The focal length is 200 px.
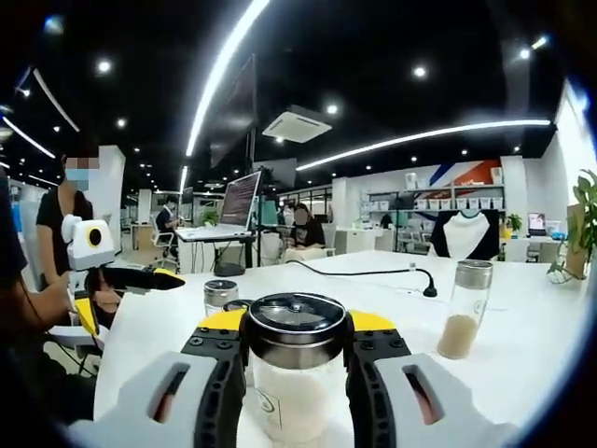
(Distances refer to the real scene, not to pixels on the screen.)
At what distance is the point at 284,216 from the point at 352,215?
3.124 metres

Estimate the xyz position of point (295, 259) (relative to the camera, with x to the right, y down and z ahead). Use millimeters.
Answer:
(-13, 353, 1983)

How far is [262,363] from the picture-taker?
0.084 m

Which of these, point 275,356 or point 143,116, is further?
point 143,116

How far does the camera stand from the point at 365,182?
214.52 inches

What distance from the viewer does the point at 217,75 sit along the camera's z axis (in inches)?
62.72

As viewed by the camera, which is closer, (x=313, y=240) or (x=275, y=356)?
(x=275, y=356)

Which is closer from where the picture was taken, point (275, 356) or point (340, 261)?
point (275, 356)

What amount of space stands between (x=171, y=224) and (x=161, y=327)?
3.436m

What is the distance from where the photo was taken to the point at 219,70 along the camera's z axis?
1517 mm

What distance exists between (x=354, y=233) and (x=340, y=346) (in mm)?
3427

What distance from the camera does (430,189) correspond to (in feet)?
13.318

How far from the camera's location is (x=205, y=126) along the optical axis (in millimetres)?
3342

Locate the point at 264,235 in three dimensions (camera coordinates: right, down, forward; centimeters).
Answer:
(-35.0, 12.5, 213.5)

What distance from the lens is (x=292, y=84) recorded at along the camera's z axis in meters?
2.314

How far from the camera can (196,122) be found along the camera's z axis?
8.720 ft

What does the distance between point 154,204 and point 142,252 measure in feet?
6.819

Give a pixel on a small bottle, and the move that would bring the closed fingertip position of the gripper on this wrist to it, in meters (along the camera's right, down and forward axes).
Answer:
[220,296], offset (-0.100, 0.029, 0.079)
